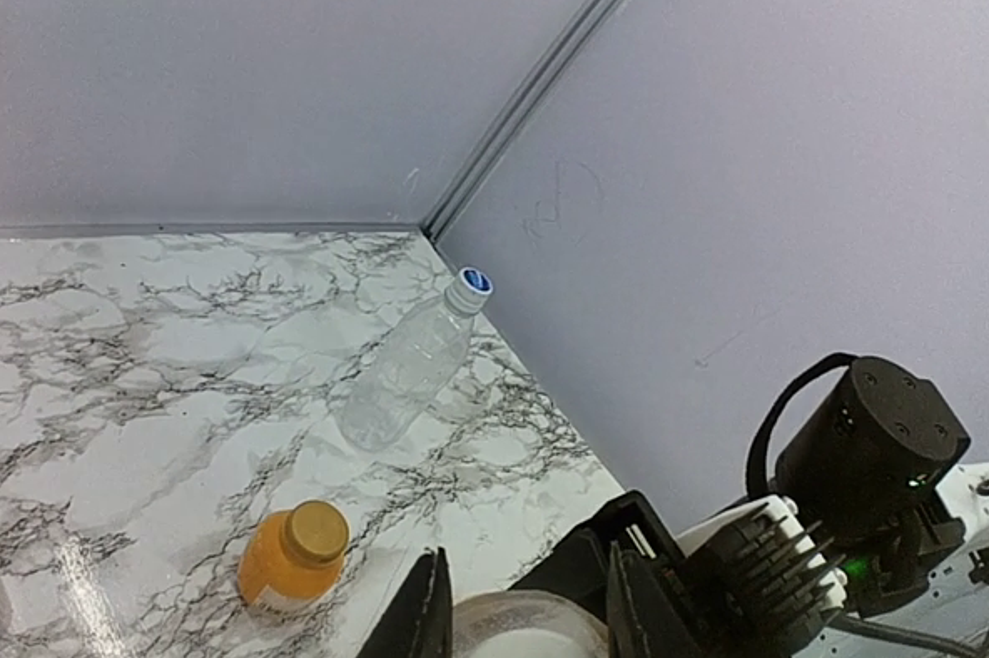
Question: Which side of the white cap at (468, 293), right or left, should a spoon go if it must sit between the white cap at (468, 293) and the orange bottle at (293, 558) in the picture?
Answer: left

Question: If a depth map placed the orange bottle at (293, 558) at the distance where the tall bottle at (423, 351) really is, would the mapped distance for the orange bottle at (293, 558) be too low or too high?
Answer: too high

Question: Which side of the photo, top or bottom, should a crop start from so that the white cap at (468, 293) disappears before the orange bottle at (293, 558)?
Answer: top

Question: Pick the item nearer the photo's left edge: the white cap at (468, 293) or the orange bottle at (293, 558)?
Answer: the orange bottle

Question: Scanning the gripper right-to-left across the camera view, does it line up with the tall bottle at (423, 351) before or after crossing where it is now?
Answer: after

